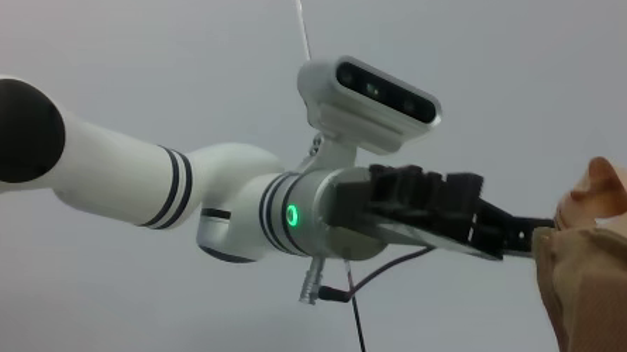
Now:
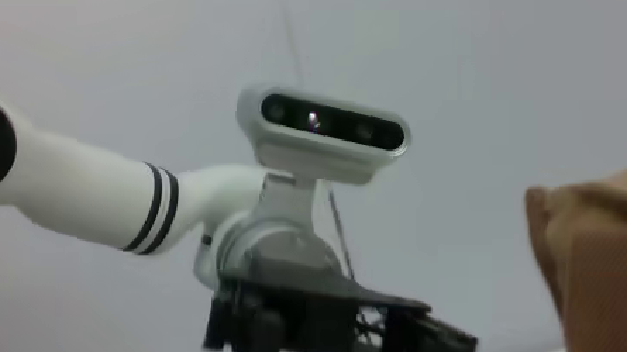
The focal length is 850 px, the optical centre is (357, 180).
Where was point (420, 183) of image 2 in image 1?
hidden
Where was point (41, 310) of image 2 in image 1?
[44, 319]
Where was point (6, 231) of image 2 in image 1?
[15, 239]
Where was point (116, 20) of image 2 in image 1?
[137, 36]
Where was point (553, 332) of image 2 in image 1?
out of view
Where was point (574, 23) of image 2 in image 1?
[587, 64]
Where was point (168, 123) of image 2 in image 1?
[182, 140]
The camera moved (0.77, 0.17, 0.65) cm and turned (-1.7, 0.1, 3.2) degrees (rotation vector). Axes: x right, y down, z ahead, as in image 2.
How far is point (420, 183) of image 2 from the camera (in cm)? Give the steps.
Same point in image 1: hidden, so can't triangulate
Estimated depth: about 85.1 cm
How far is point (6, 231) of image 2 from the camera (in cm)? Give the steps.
Same point in image 1: (15, 239)
Lens distortion: small
Without the rotation = (15, 239) rotated by (1.7, -0.1, -3.2) degrees = (17, 233)
Parallax in x = 17 - 6 = 11 px
Pixels from centre = 17 - 357 = -340 px
Depth = (focal length * move right - pixels from centre * move ahead) / parallax = (850 * 0.77 - (-340) * 0.65) / 11 = (654.5 - (-221)) / 11 = 875.5 / 11 = 79.6 cm
